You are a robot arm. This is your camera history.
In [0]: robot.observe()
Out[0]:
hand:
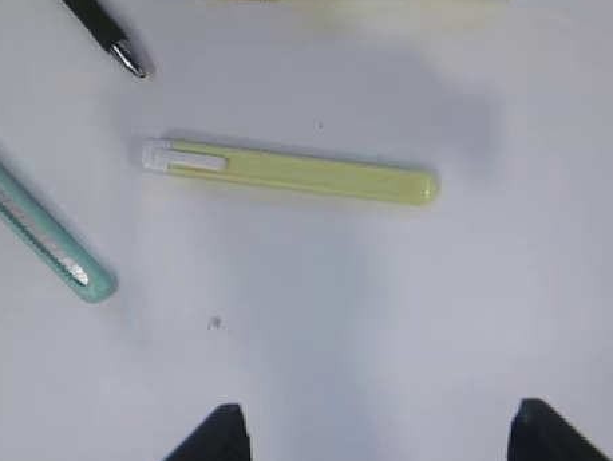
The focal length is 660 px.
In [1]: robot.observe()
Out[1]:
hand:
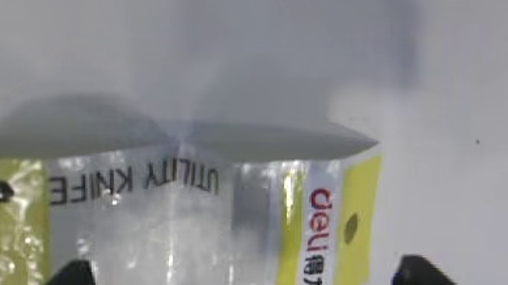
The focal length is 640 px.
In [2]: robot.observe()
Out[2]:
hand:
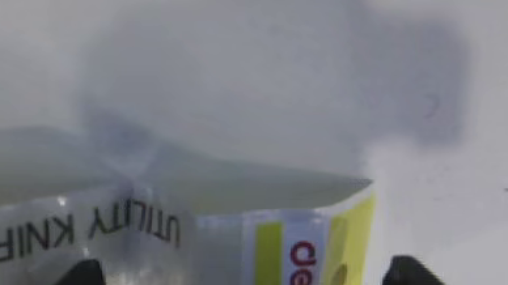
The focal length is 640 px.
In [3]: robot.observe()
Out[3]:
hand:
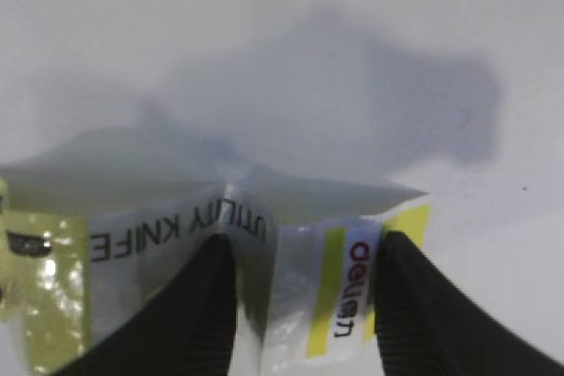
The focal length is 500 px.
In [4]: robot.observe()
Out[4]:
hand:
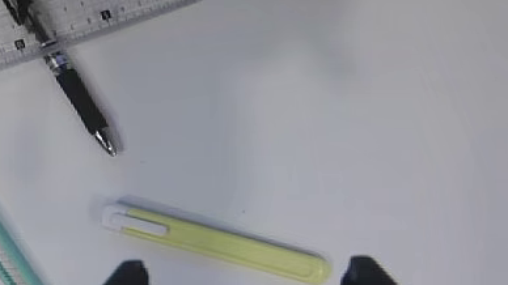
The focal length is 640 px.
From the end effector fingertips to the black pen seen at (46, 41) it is 27.6cm.
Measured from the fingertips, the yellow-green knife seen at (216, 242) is 23.5cm away.
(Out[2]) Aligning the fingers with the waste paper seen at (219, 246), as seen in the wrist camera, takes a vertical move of 1.0cm up.
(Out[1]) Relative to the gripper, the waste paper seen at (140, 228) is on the left.
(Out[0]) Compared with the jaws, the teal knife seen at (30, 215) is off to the left.
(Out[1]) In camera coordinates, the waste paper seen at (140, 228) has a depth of 15.0cm.
